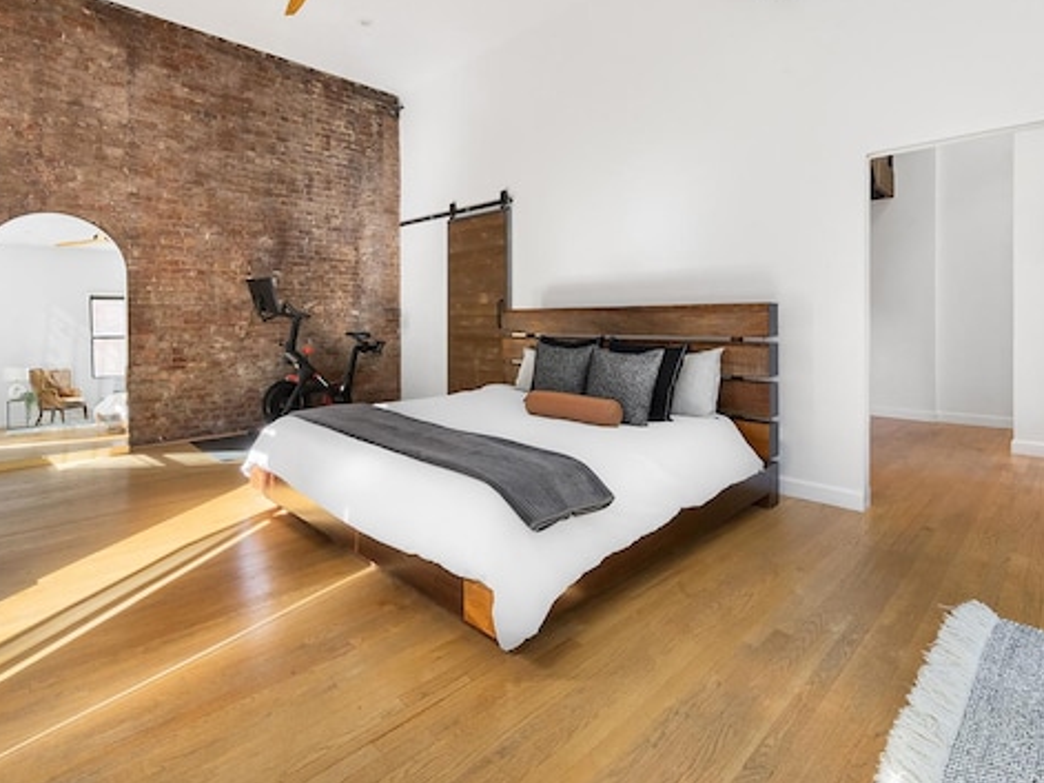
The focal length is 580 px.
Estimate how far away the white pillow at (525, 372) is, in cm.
436.3
